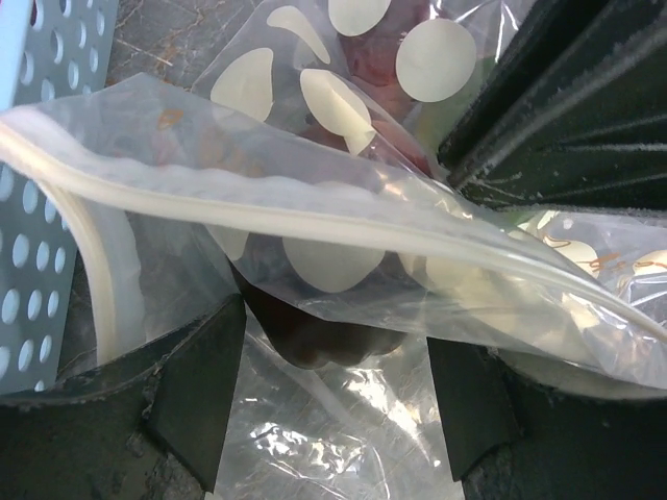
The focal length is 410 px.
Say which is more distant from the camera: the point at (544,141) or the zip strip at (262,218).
the point at (544,141)
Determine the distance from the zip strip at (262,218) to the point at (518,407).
about 5.8 cm
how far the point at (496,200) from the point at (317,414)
about 11.7 cm
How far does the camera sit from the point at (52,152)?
about 7.4 cm
